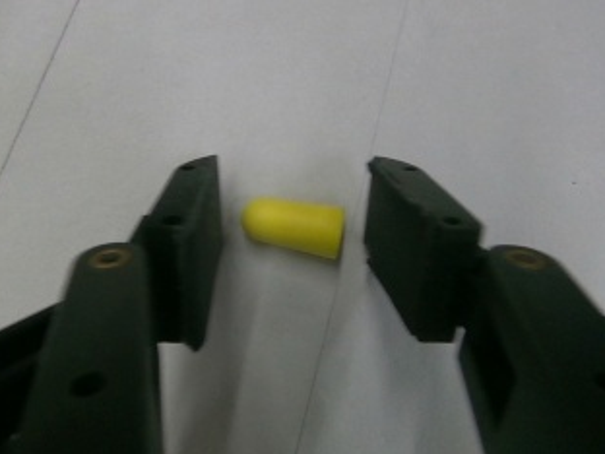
**which of point (386, 251) and point (132, 70) does the camera see from farther away**
Point (132, 70) is the farther one.

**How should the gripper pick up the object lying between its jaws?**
Close gently around its ends.

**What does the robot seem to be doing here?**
It seems to be lining up its open gripper to grasp a small object.

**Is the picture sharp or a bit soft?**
A bit soft and blurry.

**Check whether the spot at (483, 84) lies at a greater depth than point (336, 371).**
Yes.

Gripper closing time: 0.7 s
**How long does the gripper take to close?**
The gripper takes 0.7 seconds to close.

